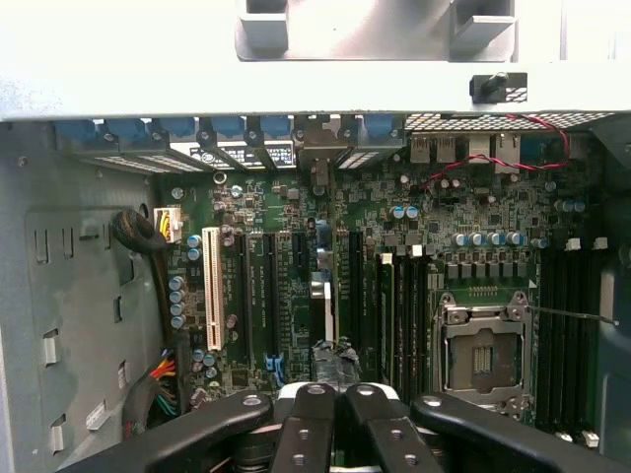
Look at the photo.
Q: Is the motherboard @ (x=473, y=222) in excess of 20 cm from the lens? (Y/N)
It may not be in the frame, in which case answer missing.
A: Y
